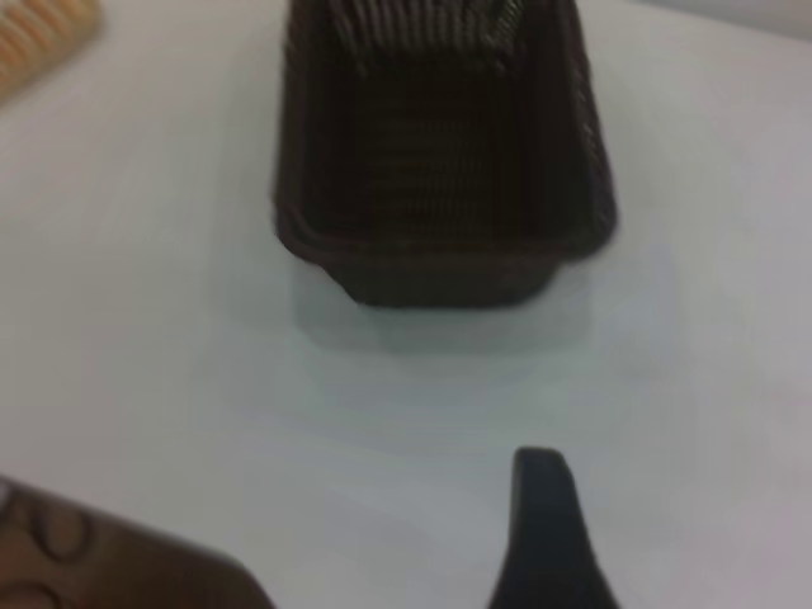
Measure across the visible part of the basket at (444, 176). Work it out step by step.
True size ~ 19.0 cm
Edge pixels: (279, 153), (604, 153)
Size in the image = 604 - 279 = 325 px
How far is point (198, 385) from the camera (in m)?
0.488
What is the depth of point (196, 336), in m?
0.506
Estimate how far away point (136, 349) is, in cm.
50.0
